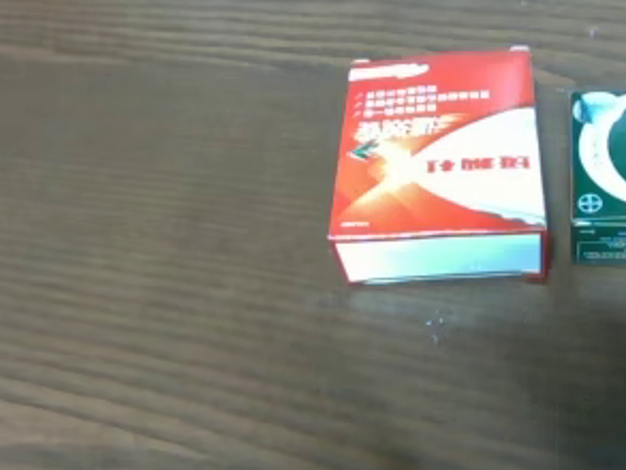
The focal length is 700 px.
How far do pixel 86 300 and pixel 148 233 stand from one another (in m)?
0.034

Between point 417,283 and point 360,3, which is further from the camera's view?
point 360,3

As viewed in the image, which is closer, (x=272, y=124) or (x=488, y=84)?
(x=488, y=84)

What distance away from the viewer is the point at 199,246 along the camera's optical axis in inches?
11.07

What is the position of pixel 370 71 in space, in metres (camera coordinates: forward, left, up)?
(0.272, -0.023, 0.063)

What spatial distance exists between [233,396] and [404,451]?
0.061 metres

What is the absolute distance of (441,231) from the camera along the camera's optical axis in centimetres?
22.0

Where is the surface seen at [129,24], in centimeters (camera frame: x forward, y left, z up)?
(38.9, 9.2, 10.9)

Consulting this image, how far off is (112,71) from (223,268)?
0.481ft

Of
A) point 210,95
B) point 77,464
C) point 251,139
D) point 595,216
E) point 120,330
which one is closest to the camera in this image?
point 595,216

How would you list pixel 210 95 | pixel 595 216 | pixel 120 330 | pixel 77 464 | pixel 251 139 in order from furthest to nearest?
pixel 210 95 > pixel 251 139 > pixel 120 330 > pixel 77 464 > pixel 595 216

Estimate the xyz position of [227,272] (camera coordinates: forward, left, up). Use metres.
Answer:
(0.270, 0.030, -0.014)

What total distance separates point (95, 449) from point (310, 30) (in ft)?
0.700

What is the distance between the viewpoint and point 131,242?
0.292 m

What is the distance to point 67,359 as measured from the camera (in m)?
0.264

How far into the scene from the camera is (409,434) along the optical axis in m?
0.210

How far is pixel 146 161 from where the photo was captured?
0.320 meters

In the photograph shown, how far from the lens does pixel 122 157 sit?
325 mm

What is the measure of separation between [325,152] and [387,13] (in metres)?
0.094

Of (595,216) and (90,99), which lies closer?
(595,216)

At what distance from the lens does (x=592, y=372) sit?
0.205 m

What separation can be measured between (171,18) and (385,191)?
0.203m

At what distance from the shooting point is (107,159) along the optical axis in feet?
1.070
